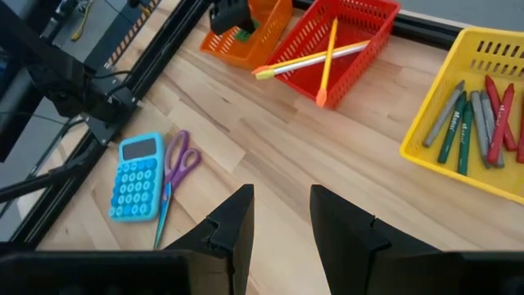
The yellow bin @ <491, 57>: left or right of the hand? Right
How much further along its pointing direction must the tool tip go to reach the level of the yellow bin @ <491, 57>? 200 mm
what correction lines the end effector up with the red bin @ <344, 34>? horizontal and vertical 115 mm right, 77 mm up
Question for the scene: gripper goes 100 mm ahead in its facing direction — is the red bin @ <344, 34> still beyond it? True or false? True
